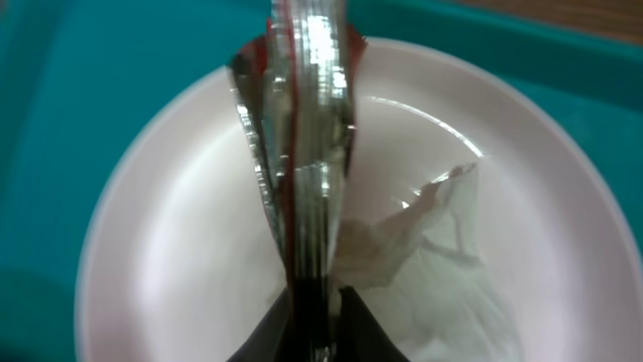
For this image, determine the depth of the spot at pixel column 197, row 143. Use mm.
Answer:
127 millimetres
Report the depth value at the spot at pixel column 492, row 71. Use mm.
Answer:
125 millimetres
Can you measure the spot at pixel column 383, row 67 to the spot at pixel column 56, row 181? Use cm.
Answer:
15.4 centimetres
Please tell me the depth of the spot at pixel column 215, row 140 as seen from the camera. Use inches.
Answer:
5.1 inches
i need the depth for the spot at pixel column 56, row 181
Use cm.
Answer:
15.0 centimetres
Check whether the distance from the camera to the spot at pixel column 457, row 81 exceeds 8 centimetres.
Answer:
yes
